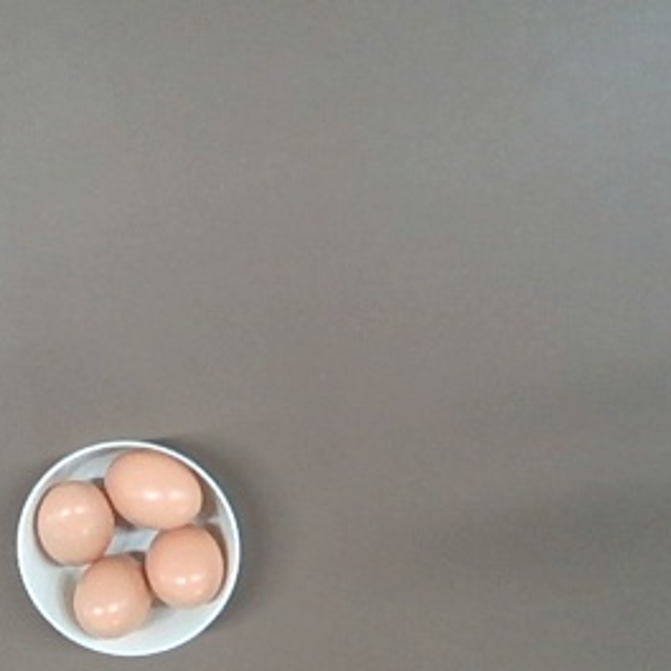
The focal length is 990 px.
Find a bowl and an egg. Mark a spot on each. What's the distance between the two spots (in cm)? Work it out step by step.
Bowl: at (47, 583), depth ≈ 54.6 cm
Egg: at (153, 489), depth ≈ 52.2 cm
Difference across the image ≈ 8.1 cm
Depth difference = 54.6 − 52.2 = 2.4 cm
Straight-line distance = √(difference across the image² + depth difference²) = √(8.1² + 2.4²) = 8.4 cm
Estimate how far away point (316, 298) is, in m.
0.547
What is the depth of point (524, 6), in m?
0.517
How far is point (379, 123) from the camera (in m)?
0.530
